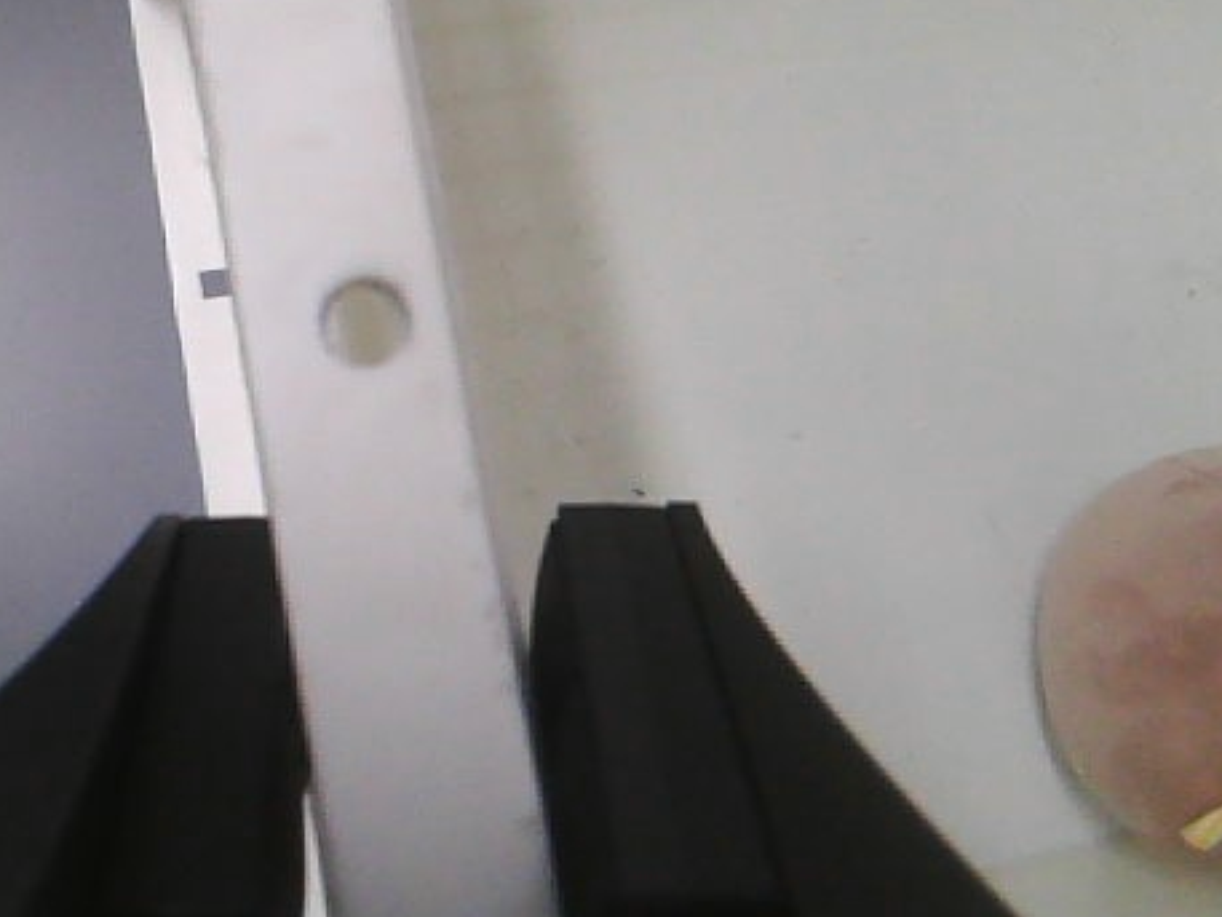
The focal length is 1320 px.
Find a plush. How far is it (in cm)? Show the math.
Pixel: (1177, 648)
Edges: (1172, 455), (1172, 862)
Span in pixels = 862 - 455 = 407 px
Real span ≈ 8.4 cm
Distance = focal length × real span / span in pixels = 1320 × 8.4 / 407 = 27.2 cm
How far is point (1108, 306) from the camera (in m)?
0.33
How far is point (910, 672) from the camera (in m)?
0.30
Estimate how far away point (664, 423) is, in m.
0.31
